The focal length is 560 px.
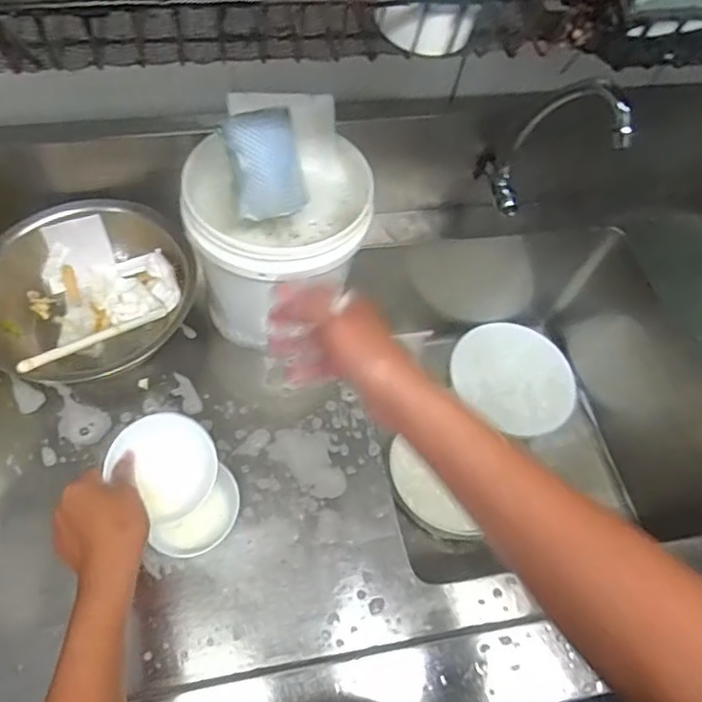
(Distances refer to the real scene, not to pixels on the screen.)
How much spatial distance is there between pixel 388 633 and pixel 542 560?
28.6 centimetres

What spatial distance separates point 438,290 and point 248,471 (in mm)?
630

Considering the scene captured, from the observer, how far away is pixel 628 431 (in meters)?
1.108

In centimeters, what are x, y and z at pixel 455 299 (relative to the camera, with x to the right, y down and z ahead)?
(20.5, -10.2, 113.6)

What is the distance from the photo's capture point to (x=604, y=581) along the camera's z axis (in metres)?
0.358

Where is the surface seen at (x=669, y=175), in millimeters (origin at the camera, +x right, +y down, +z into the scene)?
(543, -302, 1013)

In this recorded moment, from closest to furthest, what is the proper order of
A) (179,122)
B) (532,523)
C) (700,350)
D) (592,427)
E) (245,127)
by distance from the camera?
(532,523)
(245,127)
(179,122)
(700,350)
(592,427)

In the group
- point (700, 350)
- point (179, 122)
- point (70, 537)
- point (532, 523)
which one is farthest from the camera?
point (700, 350)

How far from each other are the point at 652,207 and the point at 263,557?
2.904 feet

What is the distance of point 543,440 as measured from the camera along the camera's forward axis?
106.0 cm

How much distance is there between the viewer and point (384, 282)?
3.932 ft

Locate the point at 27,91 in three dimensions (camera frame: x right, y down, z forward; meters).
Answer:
(-0.420, -0.337, 0.694)

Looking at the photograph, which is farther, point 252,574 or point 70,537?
point 252,574

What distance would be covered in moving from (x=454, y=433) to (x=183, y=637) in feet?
1.277

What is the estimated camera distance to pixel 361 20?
1.278ft

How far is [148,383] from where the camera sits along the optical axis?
0.702 meters

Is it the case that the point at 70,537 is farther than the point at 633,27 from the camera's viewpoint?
Yes

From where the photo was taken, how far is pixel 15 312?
695 millimetres

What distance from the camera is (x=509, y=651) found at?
597 millimetres

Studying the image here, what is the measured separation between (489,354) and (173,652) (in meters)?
0.760

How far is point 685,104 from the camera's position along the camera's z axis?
36.99 inches

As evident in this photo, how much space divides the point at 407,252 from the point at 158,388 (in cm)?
63.4

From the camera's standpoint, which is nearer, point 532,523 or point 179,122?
point 532,523
